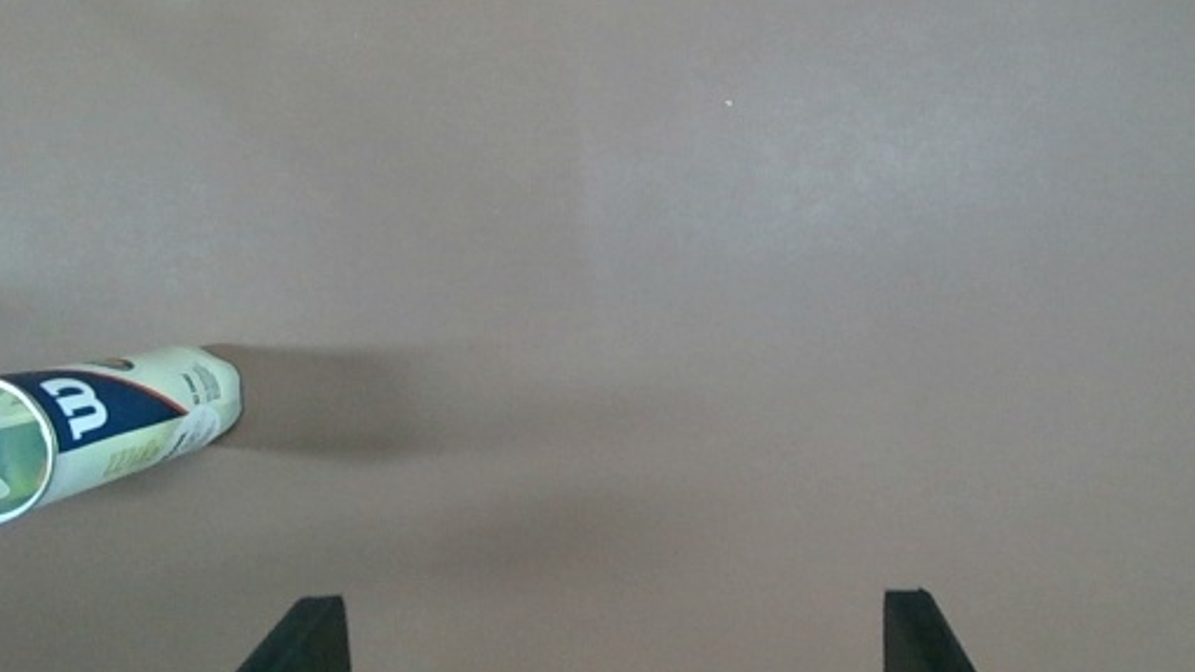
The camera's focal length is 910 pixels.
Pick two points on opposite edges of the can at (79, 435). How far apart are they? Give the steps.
Real size: about 7.2 cm
Endpoints: (69, 364), (87, 487)
Size in pixels = sqrt((87 - 69)^2 + (487 - 364)^2) = 124 px
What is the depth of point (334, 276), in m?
0.657
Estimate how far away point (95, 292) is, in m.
0.661
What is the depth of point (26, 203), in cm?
65.9
